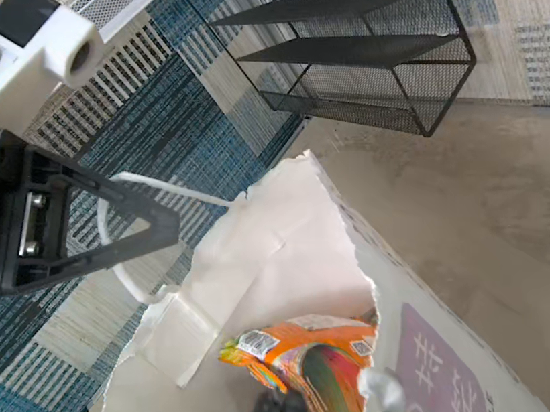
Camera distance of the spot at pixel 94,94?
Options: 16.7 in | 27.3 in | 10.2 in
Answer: 27.3 in
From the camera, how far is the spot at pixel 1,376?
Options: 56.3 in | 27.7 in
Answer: 27.7 in
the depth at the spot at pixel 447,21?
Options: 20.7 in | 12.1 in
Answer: 20.7 in
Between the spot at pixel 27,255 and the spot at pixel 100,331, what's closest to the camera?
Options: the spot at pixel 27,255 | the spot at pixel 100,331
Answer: the spot at pixel 27,255
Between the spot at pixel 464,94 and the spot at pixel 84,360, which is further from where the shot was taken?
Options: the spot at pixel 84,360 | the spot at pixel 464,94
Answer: the spot at pixel 84,360
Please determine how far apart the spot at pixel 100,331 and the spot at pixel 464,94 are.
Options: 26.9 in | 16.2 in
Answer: 26.9 in
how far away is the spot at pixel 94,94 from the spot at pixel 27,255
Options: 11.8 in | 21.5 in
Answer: 21.5 in
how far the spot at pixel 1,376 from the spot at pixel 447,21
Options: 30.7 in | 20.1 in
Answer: 30.7 in
